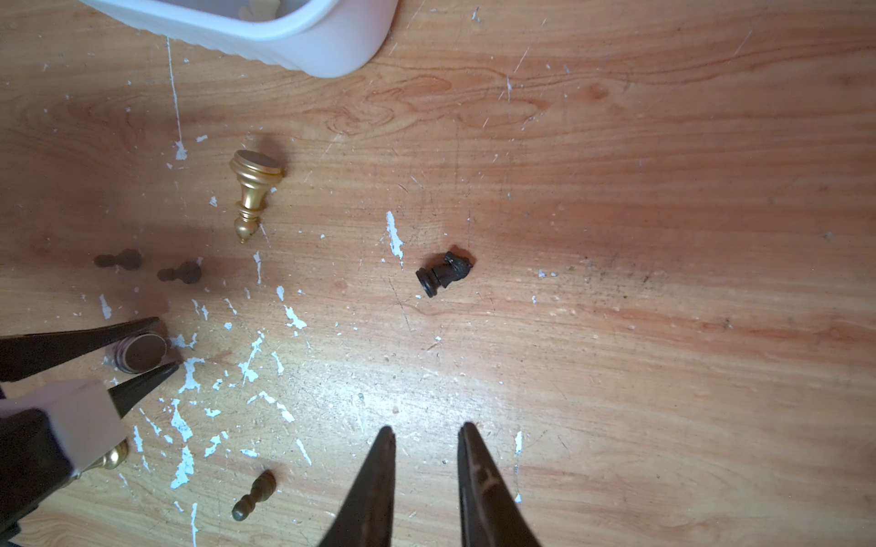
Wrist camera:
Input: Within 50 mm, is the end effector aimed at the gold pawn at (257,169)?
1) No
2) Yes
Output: 1
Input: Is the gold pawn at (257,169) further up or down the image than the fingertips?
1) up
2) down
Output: 1
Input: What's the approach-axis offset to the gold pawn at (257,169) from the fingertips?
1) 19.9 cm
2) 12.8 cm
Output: 2
